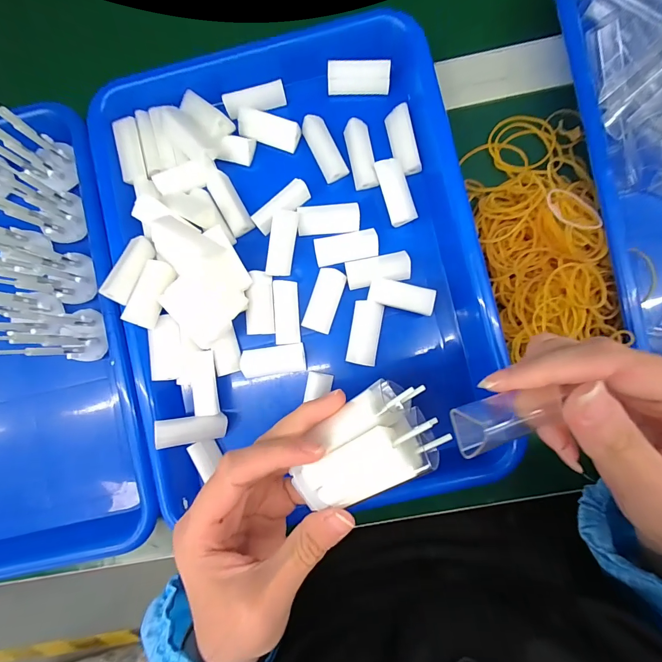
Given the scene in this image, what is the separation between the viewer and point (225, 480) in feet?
0.507

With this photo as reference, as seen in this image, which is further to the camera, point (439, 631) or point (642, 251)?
point (642, 251)

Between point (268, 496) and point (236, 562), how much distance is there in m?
0.036

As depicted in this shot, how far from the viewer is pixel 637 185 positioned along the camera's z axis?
0.261 metres

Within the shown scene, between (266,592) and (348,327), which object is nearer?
(266,592)

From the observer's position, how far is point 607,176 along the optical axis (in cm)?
23.8

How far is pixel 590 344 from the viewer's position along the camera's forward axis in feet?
0.443

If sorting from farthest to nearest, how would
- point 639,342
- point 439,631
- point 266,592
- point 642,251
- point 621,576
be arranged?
point 642,251 → point 639,342 → point 621,576 → point 439,631 → point 266,592

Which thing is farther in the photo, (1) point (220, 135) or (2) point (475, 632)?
(1) point (220, 135)

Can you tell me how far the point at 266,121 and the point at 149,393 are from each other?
0.701ft

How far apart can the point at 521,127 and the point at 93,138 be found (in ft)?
1.043

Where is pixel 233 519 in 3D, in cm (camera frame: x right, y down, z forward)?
(-4.7, 9.0, 16.7)

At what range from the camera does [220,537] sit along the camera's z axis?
0.162 meters

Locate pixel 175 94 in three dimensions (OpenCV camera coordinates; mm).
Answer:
(-117, -178, 264)

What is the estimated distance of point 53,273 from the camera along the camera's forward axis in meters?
0.258

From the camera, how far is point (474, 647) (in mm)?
158

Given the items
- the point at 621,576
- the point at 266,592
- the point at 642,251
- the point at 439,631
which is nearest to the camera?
the point at 266,592

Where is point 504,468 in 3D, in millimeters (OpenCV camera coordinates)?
(112, 89, 228)

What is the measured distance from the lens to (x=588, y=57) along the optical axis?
240 millimetres

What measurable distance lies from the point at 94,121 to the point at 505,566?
0.402 m

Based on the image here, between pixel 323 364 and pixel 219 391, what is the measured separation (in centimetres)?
7.9

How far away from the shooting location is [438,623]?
17.5 cm

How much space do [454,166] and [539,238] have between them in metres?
0.075
